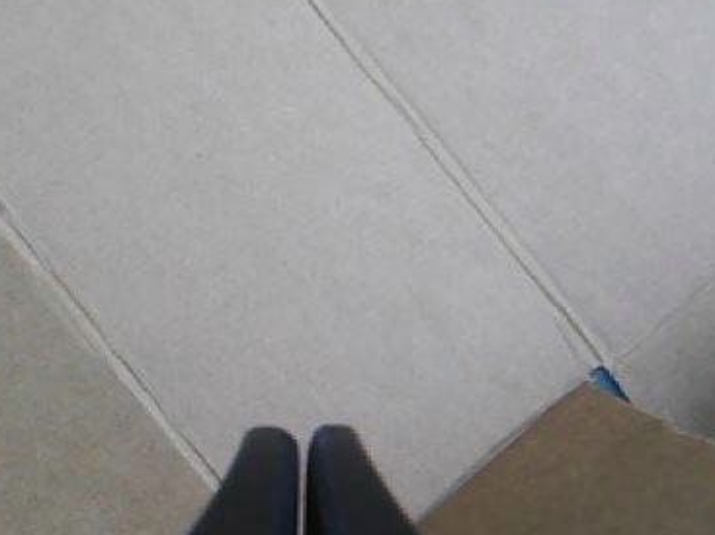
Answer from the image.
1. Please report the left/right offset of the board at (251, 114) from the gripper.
11 millimetres to the left
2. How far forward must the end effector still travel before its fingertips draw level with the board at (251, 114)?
147 millimetres
